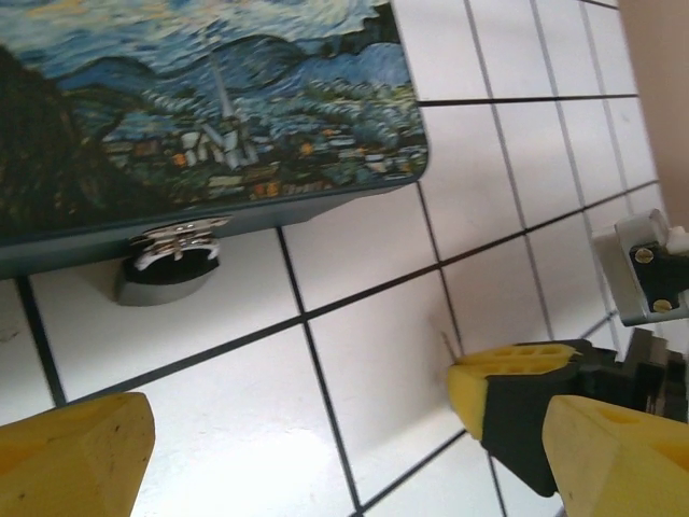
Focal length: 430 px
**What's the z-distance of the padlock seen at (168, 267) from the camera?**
About 136 millimetres.

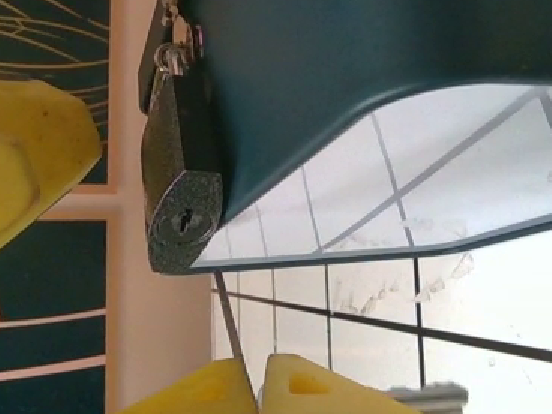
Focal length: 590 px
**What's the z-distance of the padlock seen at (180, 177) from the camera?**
About 109 millimetres.

